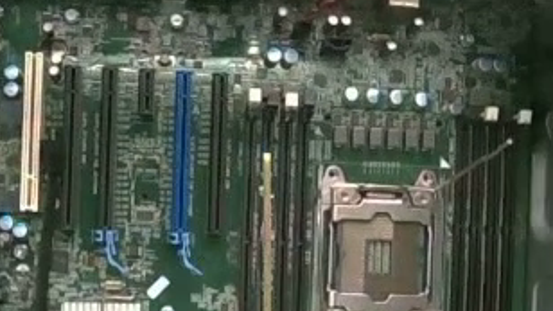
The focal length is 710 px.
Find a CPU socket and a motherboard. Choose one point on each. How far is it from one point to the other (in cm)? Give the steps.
CPU socket: at (379, 245), depth ≈ 41.0 cm
Motherboard: at (288, 173), depth ≈ 40.5 cm
Difference across the image ≈ 6.7 cm
Depth difference = 41.0 - 40.5 = 0.5 cm
Total distance = √(difference across the image² + depth difference²) = √(6.7² + 0.5²) = 6.7 cm
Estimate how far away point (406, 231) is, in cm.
41.1
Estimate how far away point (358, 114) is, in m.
0.410
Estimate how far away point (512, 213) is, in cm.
41.8
